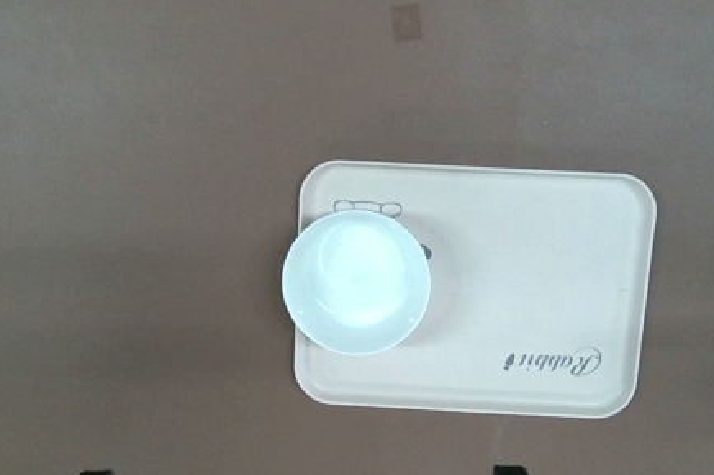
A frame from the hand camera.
Question: Width of the white bowl at column 354, row 282 greater than 5.1 centimeters? Answer yes or no.
Answer: yes

